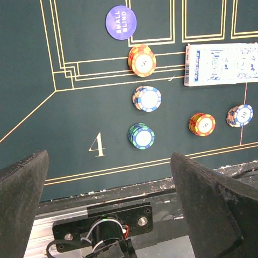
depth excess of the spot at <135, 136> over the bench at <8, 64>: 2.7 in
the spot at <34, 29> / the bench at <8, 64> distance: 2.5 in
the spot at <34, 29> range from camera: 11.5 in
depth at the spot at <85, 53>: 12.6 in
